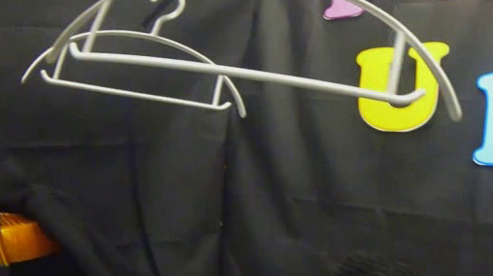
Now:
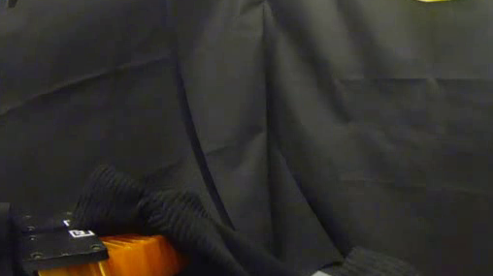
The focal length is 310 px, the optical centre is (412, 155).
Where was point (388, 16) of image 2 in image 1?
[345, 140]
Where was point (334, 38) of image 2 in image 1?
[292, 154]
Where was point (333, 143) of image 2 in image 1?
[281, 255]
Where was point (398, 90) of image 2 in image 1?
[345, 216]
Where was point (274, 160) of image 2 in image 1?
[225, 260]
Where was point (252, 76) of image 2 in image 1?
[213, 177]
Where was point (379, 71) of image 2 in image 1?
[330, 195]
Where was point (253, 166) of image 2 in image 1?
[205, 263]
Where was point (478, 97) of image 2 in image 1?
[420, 231]
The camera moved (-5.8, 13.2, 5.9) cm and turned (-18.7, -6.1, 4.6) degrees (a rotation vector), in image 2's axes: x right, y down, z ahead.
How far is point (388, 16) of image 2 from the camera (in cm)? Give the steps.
Match in image 1: (345, 140)
Lens distortion: too large to triangulate
Depth by eye: about 84.9 cm
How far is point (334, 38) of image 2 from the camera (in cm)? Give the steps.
Match in image 1: (292, 154)
Lens distortion: too large to triangulate
Depth by eye: about 91.4 cm
